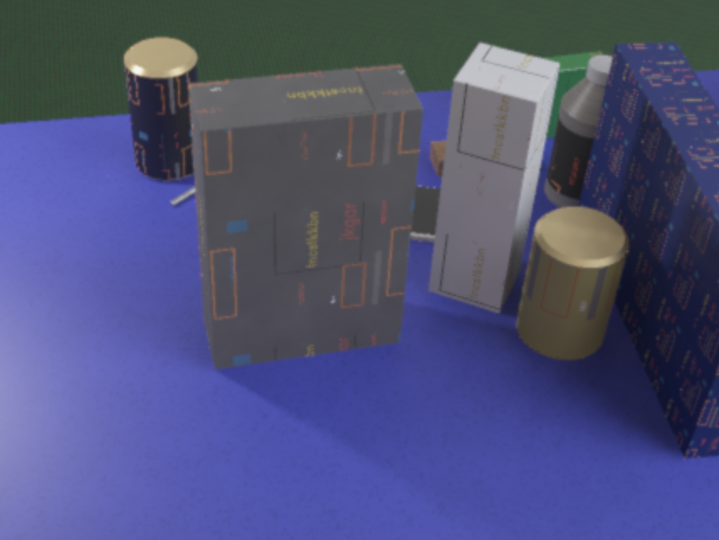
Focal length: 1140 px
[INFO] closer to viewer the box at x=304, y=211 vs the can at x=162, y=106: The box
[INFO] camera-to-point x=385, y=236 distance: 872 mm
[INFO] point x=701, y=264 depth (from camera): 828 mm
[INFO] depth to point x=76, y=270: 1005 mm
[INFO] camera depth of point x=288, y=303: 893 mm
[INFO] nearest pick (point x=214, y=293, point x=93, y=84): Point x=214, y=293
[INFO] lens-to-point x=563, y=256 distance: 880 mm
